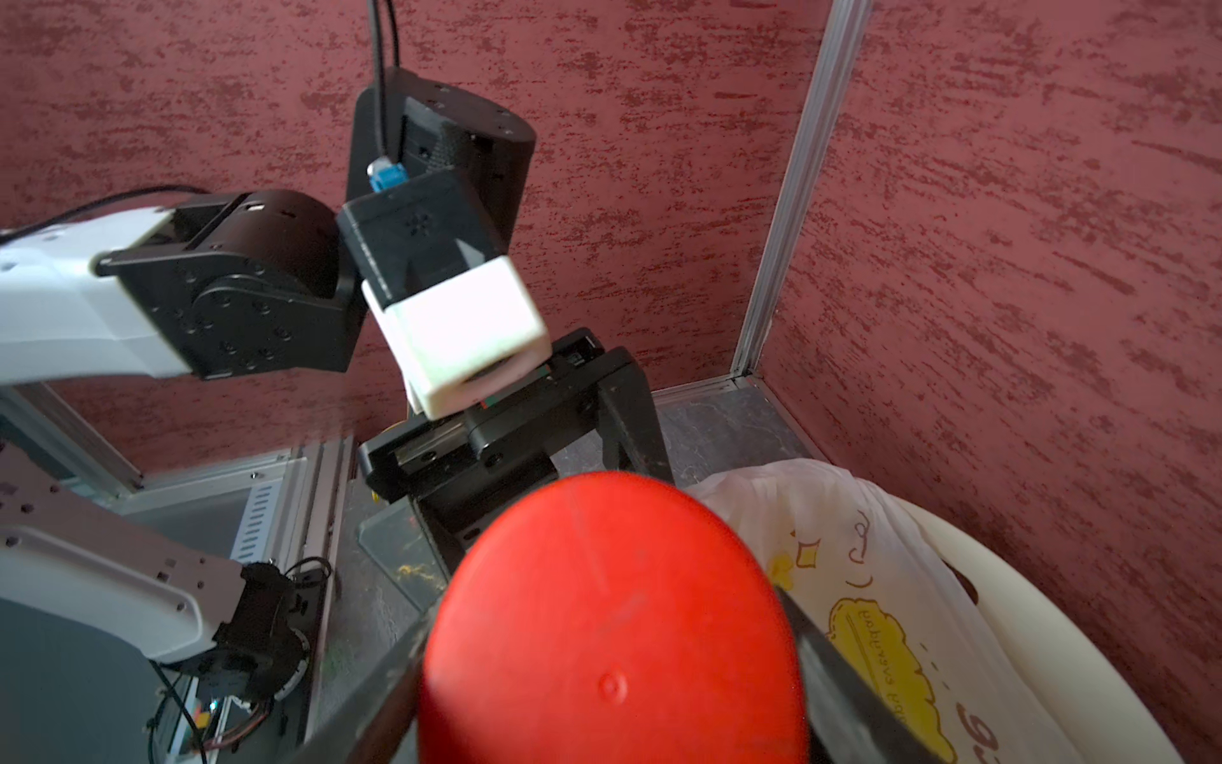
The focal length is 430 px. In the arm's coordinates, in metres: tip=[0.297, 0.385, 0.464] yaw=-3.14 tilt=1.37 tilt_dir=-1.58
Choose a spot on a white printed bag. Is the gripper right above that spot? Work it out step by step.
White printed bag: pixel (860, 562)
Where the gripper would land: (606, 618)
Gap right in the picture ≈ 0.184 m
Gap up in the picture ≈ 0.120 m
Picture right, in the arm's axes = (cos(yaw), sin(yaw)) = (cos(-3.14), sin(-3.14)) = (-1.000, -0.002)
Picture up, in the arm's axes = (-sin(yaw), cos(yaw)) = (0.002, -1.000)
Move = gap right · picture right + gap up · picture up = 0.184 · (-1.000, -0.002) + 0.120 · (0.002, -1.000) = (-0.184, -0.120) m
Target = tip + move = (0.297, 0.385) + (-0.184, -0.120) = (0.113, 0.265) m
Length of the move = √((-0.184)² + (-0.120)²) = 0.220 m
Lined up (within 0.02 m)? 0.220 ≥ 0.02, so no
